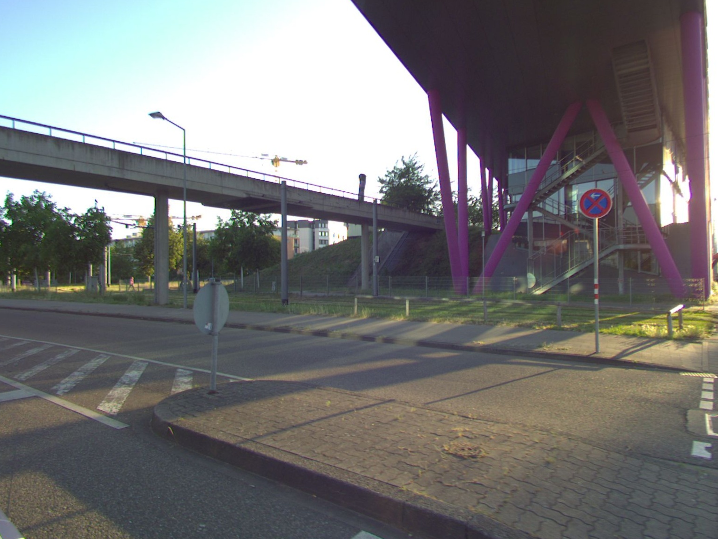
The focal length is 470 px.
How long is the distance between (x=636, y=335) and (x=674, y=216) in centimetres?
2997

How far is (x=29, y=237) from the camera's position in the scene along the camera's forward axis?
34.6 meters

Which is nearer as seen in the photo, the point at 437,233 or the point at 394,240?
the point at 437,233

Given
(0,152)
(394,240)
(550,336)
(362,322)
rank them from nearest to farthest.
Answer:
(550,336) < (362,322) < (0,152) < (394,240)

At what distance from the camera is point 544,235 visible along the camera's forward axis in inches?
1467

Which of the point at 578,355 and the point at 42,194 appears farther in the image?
the point at 42,194

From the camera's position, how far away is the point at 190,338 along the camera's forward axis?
39.1ft

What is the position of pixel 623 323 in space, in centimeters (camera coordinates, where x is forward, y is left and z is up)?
(1475, -822, -162)

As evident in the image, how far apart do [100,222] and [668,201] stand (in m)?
39.1

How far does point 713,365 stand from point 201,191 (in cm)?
2268

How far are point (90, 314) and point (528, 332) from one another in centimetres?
1783

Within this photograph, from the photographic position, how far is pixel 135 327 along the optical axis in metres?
15.0

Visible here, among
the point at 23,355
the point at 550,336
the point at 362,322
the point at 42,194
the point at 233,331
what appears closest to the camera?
the point at 23,355

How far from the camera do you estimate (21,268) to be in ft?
116

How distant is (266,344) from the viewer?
11.1 meters

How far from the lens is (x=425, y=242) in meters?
45.9

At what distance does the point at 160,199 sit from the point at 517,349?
823 inches

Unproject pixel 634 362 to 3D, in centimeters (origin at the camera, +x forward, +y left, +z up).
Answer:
(861, -499, -164)

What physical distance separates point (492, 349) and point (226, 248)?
37.2 meters

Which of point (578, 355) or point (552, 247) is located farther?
point (552, 247)

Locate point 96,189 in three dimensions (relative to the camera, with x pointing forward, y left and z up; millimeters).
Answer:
(23236, 13232, 3935)

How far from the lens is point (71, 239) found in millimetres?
30899

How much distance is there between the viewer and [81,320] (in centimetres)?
1782
